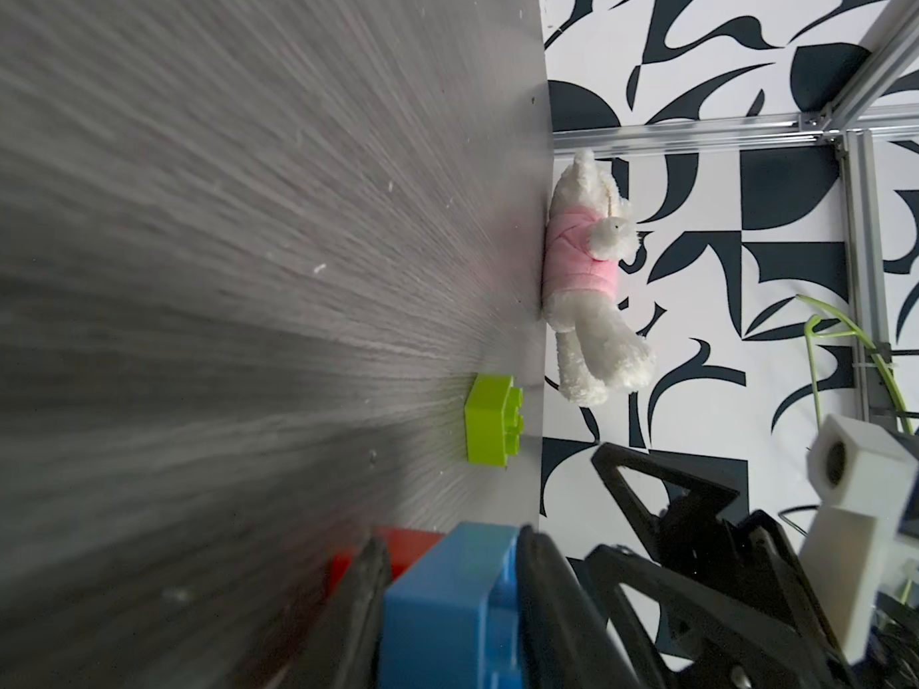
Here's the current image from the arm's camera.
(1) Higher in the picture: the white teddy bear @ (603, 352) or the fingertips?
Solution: the white teddy bear @ (603, 352)
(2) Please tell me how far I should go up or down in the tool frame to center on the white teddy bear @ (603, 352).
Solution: 16.7 cm down
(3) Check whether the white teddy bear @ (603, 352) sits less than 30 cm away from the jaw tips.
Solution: no
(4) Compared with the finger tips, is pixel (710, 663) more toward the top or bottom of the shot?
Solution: bottom
